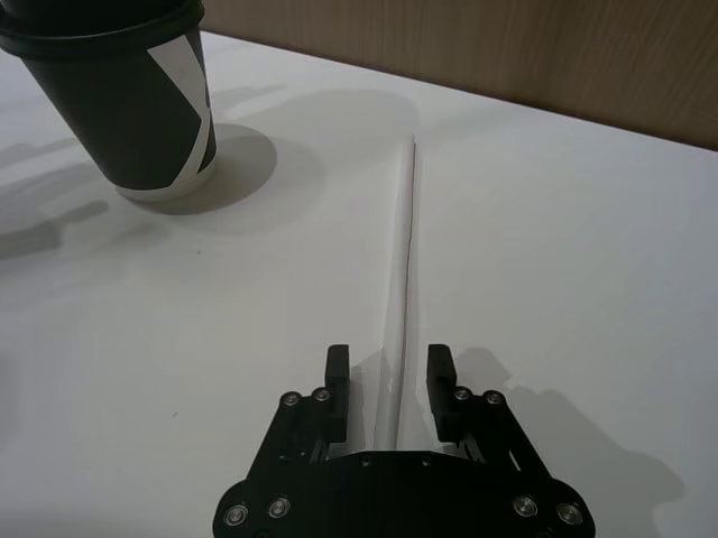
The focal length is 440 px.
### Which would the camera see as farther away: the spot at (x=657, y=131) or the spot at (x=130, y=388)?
The spot at (x=657, y=131).

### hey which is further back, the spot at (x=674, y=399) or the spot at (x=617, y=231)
The spot at (x=617, y=231).

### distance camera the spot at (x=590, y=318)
20.9 cm.

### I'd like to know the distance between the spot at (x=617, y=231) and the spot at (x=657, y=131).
9.7 cm.

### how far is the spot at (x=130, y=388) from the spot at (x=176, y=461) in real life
4.0 cm.

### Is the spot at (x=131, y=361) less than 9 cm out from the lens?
No.

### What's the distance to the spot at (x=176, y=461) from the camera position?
16.8 cm.

